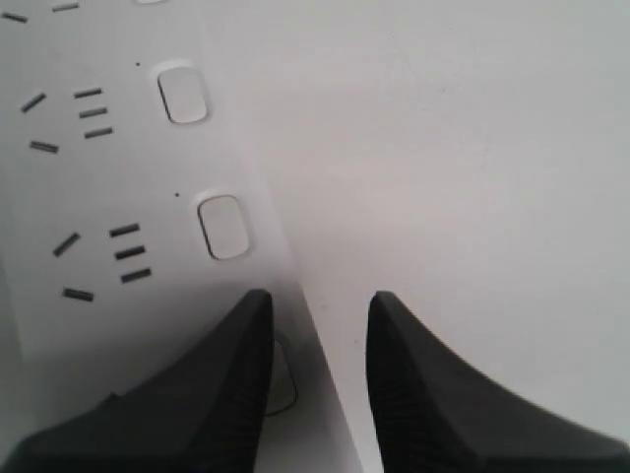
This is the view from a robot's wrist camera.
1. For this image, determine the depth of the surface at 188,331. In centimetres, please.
11.8 centimetres.
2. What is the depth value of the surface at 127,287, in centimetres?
11.8 centimetres.
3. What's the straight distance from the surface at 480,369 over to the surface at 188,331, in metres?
0.100 metres.
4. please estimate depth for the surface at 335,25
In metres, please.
0.189 metres.
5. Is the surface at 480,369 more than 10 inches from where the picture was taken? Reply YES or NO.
NO.
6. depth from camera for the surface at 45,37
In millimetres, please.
135 millimetres.
